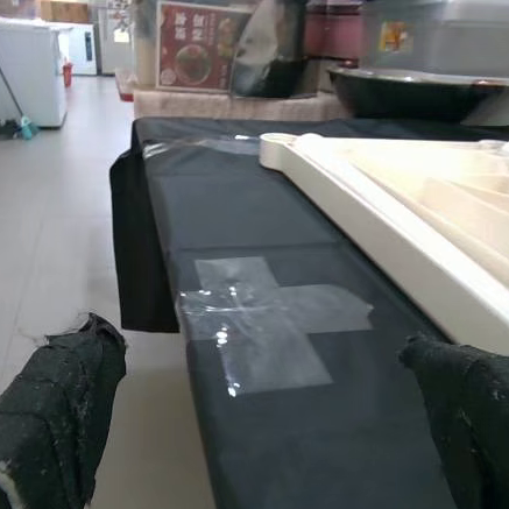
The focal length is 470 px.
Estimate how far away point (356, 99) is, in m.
1.006
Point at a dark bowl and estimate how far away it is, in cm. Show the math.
Position in the image: (374, 93)
Edges: (335, 90), (481, 102)
Span in the image = sqrt((481 - 335)**2 + (102 - 90)**2) = 146 px
Physical span ~ 29.5 cm
Depth = focal length * physical span / span in the image = 470 * 29.5 / 146 = 95.0 cm
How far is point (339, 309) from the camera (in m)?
0.318
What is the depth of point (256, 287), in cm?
33.7
